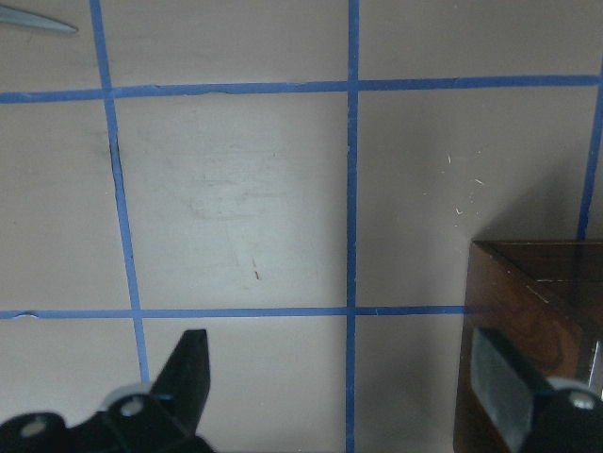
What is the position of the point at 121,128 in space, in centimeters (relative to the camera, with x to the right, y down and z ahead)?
(-18.7, -9.6, 43.7)

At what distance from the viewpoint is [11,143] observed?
1.454 feet

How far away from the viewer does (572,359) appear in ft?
0.95

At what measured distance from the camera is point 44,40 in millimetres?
417

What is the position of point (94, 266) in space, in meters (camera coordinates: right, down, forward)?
(-0.232, 0.045, 0.476)

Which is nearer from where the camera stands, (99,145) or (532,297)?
(532,297)

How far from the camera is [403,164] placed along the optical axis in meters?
0.44

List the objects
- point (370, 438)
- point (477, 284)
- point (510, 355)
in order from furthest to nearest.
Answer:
point (370, 438) > point (477, 284) > point (510, 355)

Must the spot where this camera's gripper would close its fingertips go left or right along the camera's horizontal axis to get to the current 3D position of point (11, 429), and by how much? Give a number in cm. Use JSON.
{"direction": "left", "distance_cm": 7.0}

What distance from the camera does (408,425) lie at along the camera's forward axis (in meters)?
0.52

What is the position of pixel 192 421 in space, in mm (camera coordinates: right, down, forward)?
(-22, 36, 81)

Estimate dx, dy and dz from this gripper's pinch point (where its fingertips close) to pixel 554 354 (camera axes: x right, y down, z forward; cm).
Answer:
(16.1, 5.2, 15.0)

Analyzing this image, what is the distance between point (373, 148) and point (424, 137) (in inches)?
2.00

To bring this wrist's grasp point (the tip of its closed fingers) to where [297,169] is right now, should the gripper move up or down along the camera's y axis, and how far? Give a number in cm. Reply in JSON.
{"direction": "up", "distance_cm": 9.5}

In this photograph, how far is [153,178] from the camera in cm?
45.0

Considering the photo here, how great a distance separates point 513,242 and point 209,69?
1.142ft

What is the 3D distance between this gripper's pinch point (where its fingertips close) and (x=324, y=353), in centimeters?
35.7

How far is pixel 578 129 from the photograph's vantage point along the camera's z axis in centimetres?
43.0

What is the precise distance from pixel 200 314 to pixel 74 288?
0.14 meters

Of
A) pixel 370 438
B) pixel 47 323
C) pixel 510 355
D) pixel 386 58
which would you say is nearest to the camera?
pixel 510 355

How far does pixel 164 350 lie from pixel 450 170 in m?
0.37

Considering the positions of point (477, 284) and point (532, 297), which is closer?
point (532, 297)

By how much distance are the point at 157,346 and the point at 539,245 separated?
42.4 centimetres

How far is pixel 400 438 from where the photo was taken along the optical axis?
0.53 m

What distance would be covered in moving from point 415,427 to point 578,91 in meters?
0.40

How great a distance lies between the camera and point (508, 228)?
1.500ft
